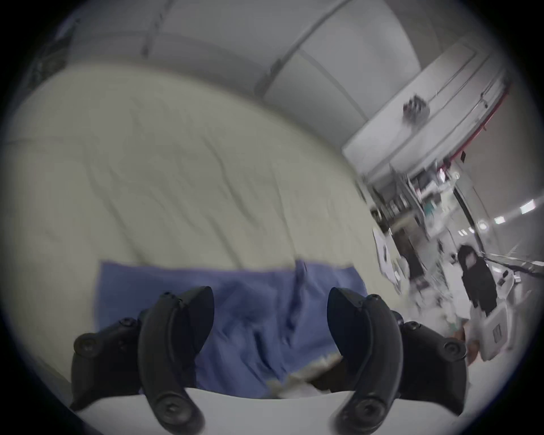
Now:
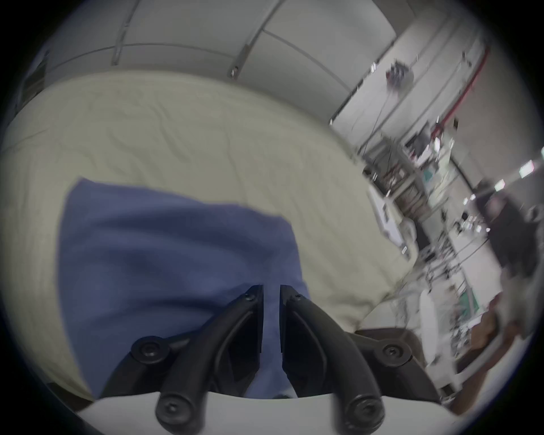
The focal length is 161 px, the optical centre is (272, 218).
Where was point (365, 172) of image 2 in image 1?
[372, 212]
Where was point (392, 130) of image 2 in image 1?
[400, 164]
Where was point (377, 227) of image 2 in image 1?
[378, 267]
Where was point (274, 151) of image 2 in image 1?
[313, 207]
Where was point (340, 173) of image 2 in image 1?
[355, 219]
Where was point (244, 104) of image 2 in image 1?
[283, 144]
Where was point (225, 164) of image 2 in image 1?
[285, 228]
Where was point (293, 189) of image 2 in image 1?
[326, 245]
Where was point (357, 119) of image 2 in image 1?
[368, 148]
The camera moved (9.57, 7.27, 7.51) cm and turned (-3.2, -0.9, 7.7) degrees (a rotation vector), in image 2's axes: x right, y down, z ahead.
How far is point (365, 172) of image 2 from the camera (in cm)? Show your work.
In image 1: (372, 212)
Lens distortion: too large to triangulate
Depth by eye ≈ 66.6 cm
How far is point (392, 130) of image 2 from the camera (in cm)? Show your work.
In image 1: (400, 164)
Lens distortion: too large to triangulate
Depth by eye ≈ 161.7 cm
